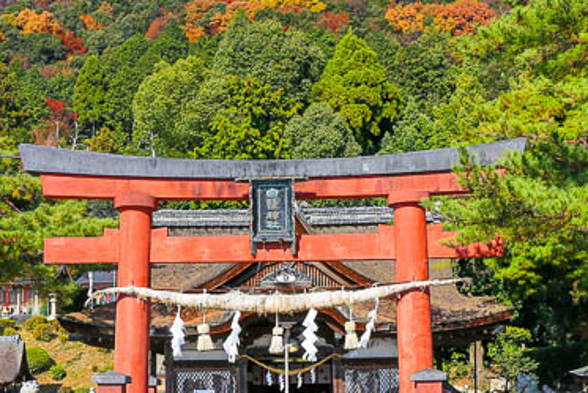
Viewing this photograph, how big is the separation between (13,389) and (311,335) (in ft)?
77.2

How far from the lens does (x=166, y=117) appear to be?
6055cm

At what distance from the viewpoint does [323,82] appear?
209 feet

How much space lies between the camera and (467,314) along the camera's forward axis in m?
27.1

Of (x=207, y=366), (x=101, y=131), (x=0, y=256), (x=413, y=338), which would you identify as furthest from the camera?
(x=101, y=131)

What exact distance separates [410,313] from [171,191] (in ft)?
12.4

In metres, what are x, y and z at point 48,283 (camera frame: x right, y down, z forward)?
(-5.46, 1.92, 23.16)

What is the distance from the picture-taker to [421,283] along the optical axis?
14.6 metres

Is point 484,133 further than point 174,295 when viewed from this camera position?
Yes

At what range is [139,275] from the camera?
1479cm

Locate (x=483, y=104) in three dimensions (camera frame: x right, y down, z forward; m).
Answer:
(6.51, -3.17, 36.41)

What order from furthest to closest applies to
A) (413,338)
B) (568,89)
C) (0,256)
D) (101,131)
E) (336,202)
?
(101,131) → (336,202) → (0,256) → (568,89) → (413,338)

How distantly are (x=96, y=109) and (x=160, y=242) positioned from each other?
2549 inches

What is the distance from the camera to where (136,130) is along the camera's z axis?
2476 inches

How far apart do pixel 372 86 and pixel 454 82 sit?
17.3 ft

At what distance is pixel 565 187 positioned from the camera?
15.6 meters

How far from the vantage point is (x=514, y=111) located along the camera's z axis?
2968 cm

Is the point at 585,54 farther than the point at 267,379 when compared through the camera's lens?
No

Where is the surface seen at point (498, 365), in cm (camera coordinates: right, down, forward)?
(762, 627, 3978)

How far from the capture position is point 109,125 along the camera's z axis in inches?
3004

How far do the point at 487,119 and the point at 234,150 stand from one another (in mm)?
24425

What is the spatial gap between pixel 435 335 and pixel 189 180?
547 inches
